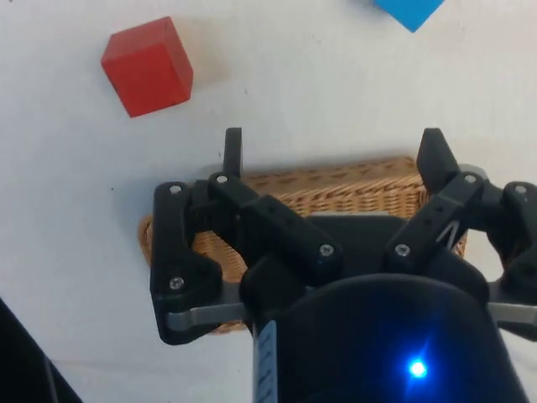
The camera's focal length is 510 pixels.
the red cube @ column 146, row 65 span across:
6.4 centimetres
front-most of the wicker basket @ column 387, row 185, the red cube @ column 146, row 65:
the red cube
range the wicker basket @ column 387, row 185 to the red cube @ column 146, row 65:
21.7 centimetres
